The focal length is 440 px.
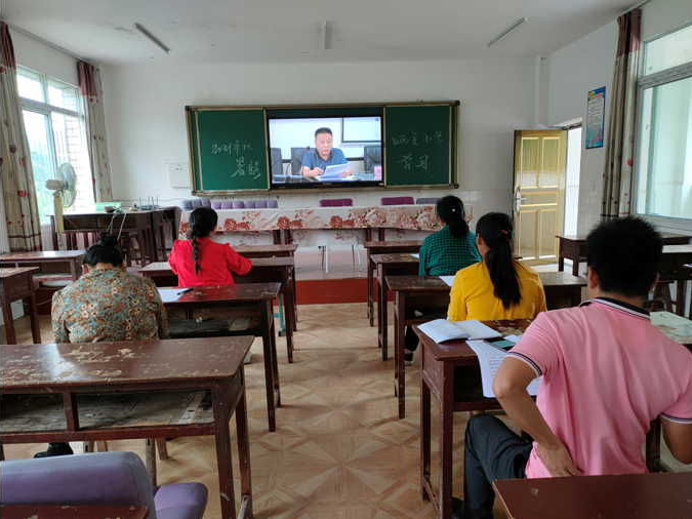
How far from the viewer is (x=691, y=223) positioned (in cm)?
411

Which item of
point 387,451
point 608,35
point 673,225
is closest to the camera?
point 387,451

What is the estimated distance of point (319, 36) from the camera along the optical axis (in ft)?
18.3

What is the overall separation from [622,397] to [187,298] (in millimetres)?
1895

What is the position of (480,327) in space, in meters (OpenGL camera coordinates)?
(0.46, -0.24, -1.53)

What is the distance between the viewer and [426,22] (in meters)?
5.14

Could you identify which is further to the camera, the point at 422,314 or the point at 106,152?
the point at 106,152

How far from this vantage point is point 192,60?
6.46 m

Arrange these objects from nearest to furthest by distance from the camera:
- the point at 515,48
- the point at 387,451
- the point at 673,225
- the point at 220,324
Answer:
the point at 387,451 → the point at 220,324 → the point at 673,225 → the point at 515,48

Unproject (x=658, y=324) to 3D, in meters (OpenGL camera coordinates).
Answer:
(1.09, -0.23, -1.54)

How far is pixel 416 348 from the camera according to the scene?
10.0 ft

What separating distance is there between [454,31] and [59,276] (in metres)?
5.13

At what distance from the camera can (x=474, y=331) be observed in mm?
1493

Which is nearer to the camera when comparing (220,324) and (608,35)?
(220,324)

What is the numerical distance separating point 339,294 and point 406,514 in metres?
3.25

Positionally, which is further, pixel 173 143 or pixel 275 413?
pixel 173 143

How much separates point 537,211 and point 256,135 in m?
4.45

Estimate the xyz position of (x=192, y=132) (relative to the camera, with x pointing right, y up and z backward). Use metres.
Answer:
(-2.37, 1.95, -6.84)

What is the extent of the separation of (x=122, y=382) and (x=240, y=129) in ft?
20.2

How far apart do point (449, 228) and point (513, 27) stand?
401cm

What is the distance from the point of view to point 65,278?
3938 millimetres

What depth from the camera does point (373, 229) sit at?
5316mm

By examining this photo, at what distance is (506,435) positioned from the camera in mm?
1214
